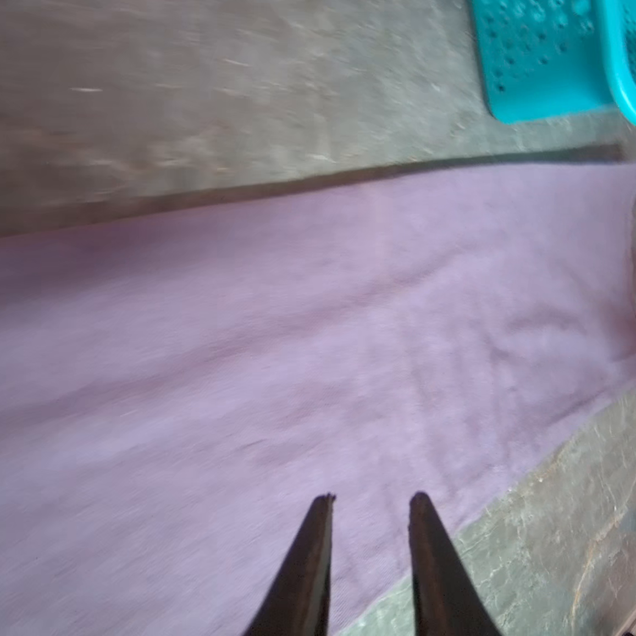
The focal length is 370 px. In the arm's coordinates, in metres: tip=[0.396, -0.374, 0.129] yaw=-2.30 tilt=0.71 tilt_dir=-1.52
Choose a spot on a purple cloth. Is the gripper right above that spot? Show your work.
Purple cloth: pixel (116, 390)
Where the gripper would land: (252, 413)
Gap right in the image ~ -0.058 m
Gap up in the image ~ 0.018 m
Image right, in the arm's axes = (cos(yaw), sin(yaw)) = (cos(-2.30), sin(-2.30)) = (-0.666, -0.746)
Image up, in the arm's axes = (-sin(yaw), cos(yaw)) = (0.746, -0.666)
Move = gap right * image right + gap up * image up = -0.058 * (-0.666, -0.746) + 0.018 * (0.746, -0.666) = (0.052, 0.031) m
Target = tip + move = (0.396, -0.374) + (0.052, 0.031) = (0.448, -0.343) m
Distance to move = sqrt(0.052**2 + 0.031**2) = 0.061 m
Lined up (within 0.02 m)? 0.061 >= 0.02, so no
